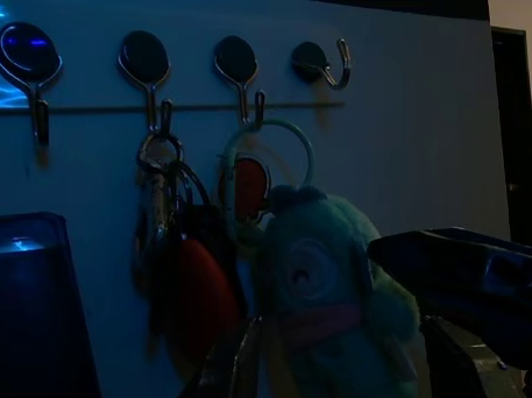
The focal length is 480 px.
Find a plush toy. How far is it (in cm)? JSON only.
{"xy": [346, 314], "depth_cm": 17.2}
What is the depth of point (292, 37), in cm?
22.1
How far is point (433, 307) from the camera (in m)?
0.165
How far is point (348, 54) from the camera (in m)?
0.242
